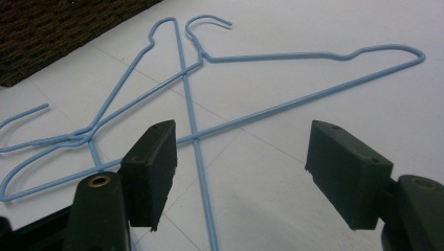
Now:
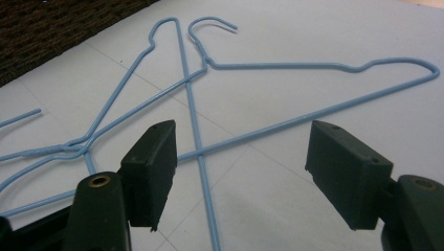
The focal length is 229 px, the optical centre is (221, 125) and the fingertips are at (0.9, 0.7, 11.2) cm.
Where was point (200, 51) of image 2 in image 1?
[197, 47]
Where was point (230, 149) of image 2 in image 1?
[224, 132]
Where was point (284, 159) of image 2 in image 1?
[275, 140]
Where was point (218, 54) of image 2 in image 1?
[213, 49]
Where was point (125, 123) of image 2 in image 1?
[126, 114]
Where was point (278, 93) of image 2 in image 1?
[269, 81]
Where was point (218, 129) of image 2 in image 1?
[212, 115]
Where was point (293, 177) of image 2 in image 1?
[285, 157]
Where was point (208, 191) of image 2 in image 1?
[203, 172]
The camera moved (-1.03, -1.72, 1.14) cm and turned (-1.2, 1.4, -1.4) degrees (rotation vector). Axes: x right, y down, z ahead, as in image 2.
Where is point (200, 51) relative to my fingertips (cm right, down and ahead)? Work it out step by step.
Match in image 1: (197, 47)
Lens distortion: small, but the point shifts too little to triangulate reliably
Depth by eye ≈ 27.6 cm
Right of the camera = (x − centre x) × depth ÷ focal length = (200 − 221) × 27.6 ÷ 229 = -2.5 cm
Down from the camera = (y − centre y) × depth ÷ focal length = (51 − 125) × 27.6 ÷ 229 = -8.9 cm
From the fingertips = (right, down, depth) − fingertips = (-2.5, -8.9, 27.6) − (0.9, 0.7, 11.2) = (-3.4, -9.6, 16.4) cm
If I closed now, would that point be between the fingertips? no
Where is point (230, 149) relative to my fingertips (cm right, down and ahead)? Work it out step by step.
Match in image 1: (224, 132)
Lens distortion: small
Corrected for the turn = (224, 132) rotated by (1.2, -1.4, 1.4) degrees = (218, 127)
Shift in y = 127 − 149 = -22 px
Pixels from centre = 127 − 125 = 2 px
Depth = (focal length × move down − pixels from centre × move ahead) ÷ shift = (229 × (-1.72) − 2 × 1.14) ÷ (-22) = (-393.88 − 2.28) ÷ (-22) = -396.16 ÷ (-22) = 18.0 cm
Right of the camera = (x − centre x) × depth ÷ focal length = (230 − 221) × 18.0 ÷ 229 = 0.7 cm
Down from the camera = (y − centre y) × depth ÷ focal length = (149 − 125) × 18.0 ÷ 229 = 1.9 cm
From the fingertips = (right, down, depth) − fingertips = (0.7, 1.9, 18.0) − (0.9, 0.7, 11.2) = (-0.2, 1.2, 6.8) cm
If I closed now, would that point be between the fingertips? no
